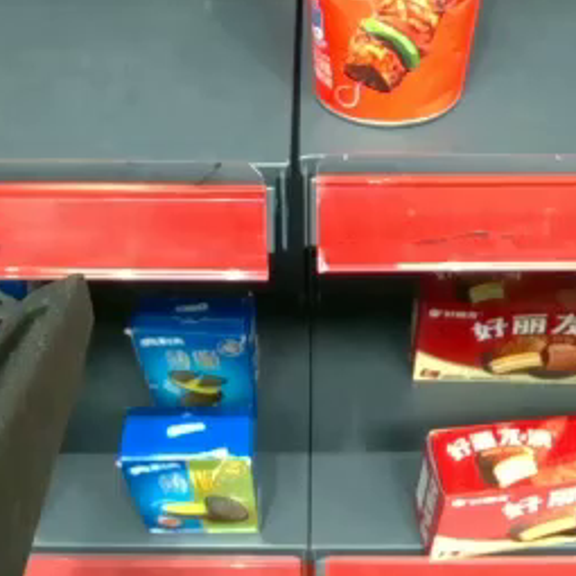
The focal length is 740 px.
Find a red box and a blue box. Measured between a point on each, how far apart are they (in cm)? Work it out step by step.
Red box: at (543, 482), depth: about 52.3 cm
Blue box: at (186, 448), depth: about 51.8 cm
Gap in the image plane: about 25.4 cm
Depth gap = 52.3 - 51.8 = 0.5 cm
Straight-line distance = sqrt(gap in the image plane^2 + depth gap^2) = sqrt(25.4^2 + 0.5^2) = 25.4 cm
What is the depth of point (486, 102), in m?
0.318
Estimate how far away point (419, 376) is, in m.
0.692
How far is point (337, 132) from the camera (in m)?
0.306
